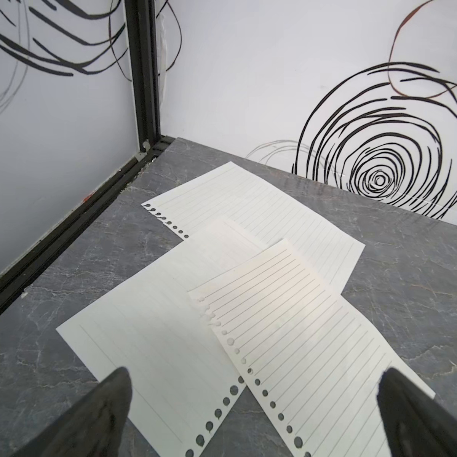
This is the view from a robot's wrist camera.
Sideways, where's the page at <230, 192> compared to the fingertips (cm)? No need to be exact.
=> 4 cm left or so.
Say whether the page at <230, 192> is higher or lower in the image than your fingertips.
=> The page at <230, 192> is higher in the image.
